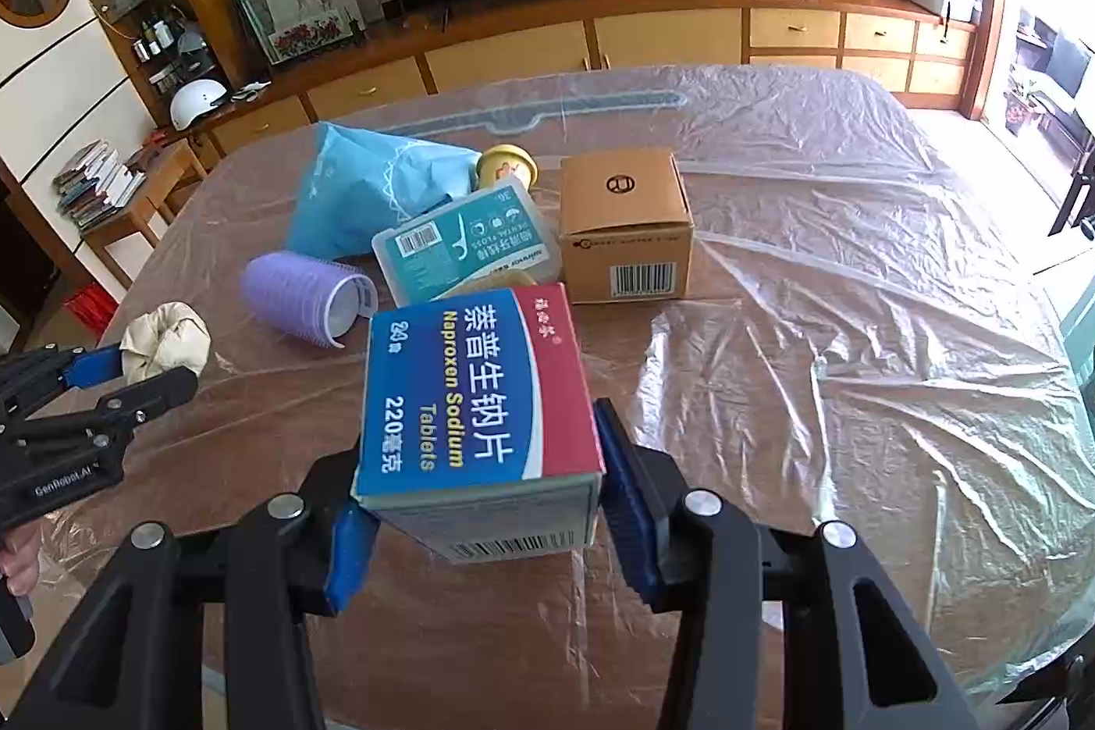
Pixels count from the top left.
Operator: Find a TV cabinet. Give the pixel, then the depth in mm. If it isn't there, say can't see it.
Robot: 519,48, 1450 mm
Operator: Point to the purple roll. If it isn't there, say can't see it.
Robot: 304,301
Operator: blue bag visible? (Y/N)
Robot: Y
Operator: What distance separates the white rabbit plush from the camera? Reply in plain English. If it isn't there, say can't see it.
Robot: can't see it
